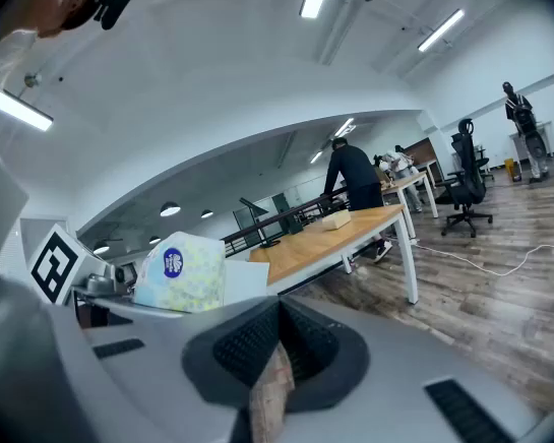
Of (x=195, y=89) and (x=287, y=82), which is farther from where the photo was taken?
(x=287, y=82)

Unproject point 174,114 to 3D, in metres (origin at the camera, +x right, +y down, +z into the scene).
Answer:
(-1.506, -1.578, 1.728)

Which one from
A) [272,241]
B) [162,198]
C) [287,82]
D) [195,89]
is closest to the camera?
[272,241]

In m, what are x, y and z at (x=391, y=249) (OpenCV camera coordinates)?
(1.519, 0.372, 1.746)

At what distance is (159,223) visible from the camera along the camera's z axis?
593.6cm

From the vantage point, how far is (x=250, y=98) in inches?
75.25

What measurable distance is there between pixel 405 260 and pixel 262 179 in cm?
652.4

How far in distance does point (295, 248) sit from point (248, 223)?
7.023 m

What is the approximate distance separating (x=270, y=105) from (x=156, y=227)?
23.043 feet

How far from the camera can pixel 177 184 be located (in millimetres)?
4675

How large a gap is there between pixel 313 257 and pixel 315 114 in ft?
7.629

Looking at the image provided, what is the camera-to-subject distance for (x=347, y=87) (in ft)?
7.179

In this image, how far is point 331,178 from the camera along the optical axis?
1880 millimetres

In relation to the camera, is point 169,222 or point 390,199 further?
point 169,222

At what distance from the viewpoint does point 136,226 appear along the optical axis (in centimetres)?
517.8

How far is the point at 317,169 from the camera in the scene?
7154mm

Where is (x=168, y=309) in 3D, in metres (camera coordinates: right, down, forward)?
(-0.099, 0.080, 0.111)

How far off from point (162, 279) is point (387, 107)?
4.013 m

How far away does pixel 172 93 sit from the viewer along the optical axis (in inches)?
66.07

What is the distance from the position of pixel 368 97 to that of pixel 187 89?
127.45 inches

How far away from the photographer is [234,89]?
1.865 meters

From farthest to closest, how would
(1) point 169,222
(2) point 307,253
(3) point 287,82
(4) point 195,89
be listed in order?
1. (1) point 169,222
2. (3) point 287,82
3. (4) point 195,89
4. (2) point 307,253

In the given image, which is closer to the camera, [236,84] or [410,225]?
[410,225]
